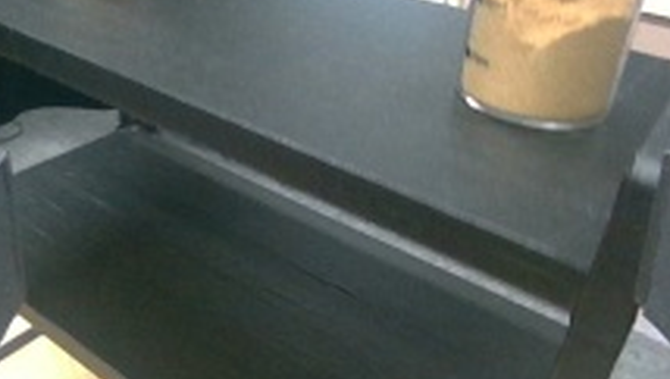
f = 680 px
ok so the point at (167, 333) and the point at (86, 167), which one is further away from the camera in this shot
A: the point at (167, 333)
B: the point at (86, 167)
B
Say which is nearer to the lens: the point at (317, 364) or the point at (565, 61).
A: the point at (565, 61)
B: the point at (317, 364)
A
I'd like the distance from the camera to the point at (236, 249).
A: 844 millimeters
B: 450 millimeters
B
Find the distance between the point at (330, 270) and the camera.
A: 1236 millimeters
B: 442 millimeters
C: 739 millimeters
B
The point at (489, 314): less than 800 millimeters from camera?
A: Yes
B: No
A
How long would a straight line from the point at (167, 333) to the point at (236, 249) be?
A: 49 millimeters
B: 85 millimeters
B
